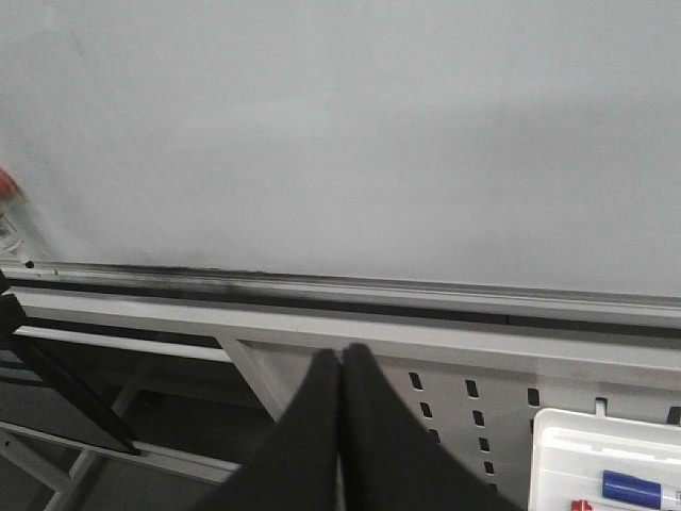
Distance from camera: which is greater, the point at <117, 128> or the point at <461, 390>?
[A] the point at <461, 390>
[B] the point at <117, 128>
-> A
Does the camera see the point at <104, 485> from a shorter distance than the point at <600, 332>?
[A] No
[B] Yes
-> A
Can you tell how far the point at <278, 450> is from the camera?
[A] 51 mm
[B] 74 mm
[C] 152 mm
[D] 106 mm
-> B
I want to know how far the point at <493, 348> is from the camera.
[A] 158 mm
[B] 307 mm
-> B
